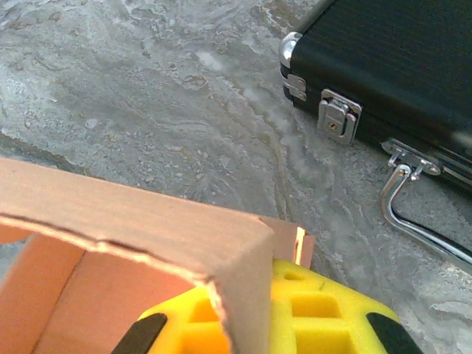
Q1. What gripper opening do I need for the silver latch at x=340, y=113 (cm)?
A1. The silver latch at x=340, y=113: about 2.5 cm.

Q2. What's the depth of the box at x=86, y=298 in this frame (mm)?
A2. Roughly 193 mm.

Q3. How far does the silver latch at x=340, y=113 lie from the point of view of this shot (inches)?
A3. About 7.5 in.

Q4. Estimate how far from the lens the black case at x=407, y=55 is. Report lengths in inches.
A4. 7.0 in from the camera.

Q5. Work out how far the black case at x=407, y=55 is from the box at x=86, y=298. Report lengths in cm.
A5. I'd say 23.8 cm.

